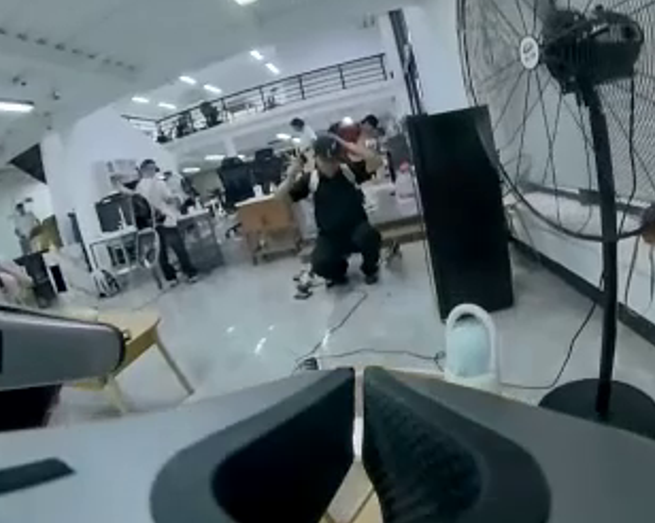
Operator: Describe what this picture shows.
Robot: A gripper's dark fingers point into a bright, white-floored workspace where a person in dark clothes crouches near some desks, with other people behind and a large black fan on the right.
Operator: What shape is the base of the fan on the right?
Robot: Round and flat, like a disc
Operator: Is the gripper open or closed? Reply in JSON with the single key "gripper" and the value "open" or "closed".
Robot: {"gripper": "closed"}
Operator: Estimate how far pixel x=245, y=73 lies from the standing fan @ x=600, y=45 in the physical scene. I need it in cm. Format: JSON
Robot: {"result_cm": 470}
